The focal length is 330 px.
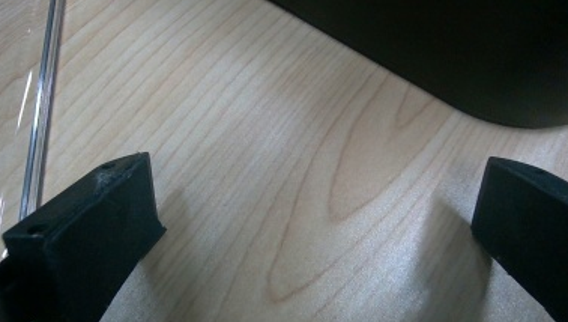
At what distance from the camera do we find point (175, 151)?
10.6 cm

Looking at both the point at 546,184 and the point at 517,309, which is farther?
the point at 517,309

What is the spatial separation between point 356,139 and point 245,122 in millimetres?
38

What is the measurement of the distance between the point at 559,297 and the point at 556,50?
0.06 metres

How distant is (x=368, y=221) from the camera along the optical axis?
0.10m

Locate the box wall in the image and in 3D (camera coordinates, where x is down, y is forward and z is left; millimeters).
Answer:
[448, 38], at (-36, 94, -48)

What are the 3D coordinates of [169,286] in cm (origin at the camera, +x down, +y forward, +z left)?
(3.4, 8.9, 3.1)

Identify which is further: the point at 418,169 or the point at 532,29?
the point at 418,169

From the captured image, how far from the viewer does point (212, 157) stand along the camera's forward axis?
10.5 cm

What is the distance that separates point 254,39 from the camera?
12.5 centimetres

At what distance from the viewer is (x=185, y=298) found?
8.8 centimetres

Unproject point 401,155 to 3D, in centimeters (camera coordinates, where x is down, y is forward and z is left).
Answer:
(-0.2, 10.6, -3.8)

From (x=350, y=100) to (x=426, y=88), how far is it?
0.088 ft

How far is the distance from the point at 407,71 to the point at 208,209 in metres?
0.08

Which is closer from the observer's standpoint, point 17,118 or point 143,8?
point 17,118

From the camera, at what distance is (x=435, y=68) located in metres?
0.10

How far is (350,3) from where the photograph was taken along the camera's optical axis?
0.11m

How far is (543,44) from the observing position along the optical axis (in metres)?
0.08
